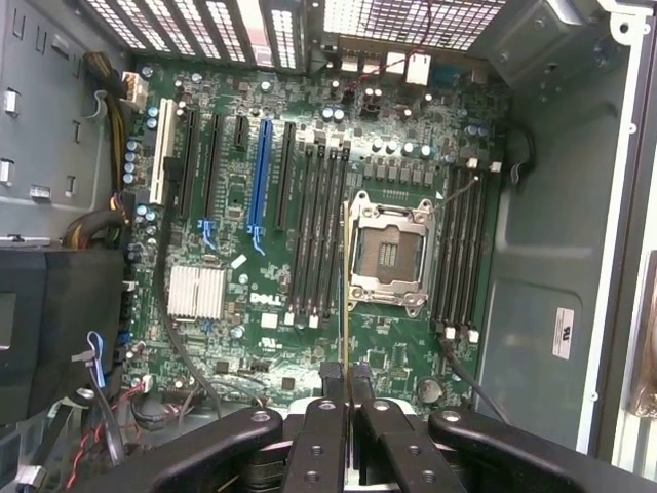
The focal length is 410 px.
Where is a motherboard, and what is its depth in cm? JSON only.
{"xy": [291, 158], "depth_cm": 34.4}
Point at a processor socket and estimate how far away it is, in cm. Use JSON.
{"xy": [393, 236], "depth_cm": 34.8}
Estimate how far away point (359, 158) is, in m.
0.347
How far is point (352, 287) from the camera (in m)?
0.346
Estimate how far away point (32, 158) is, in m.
0.242
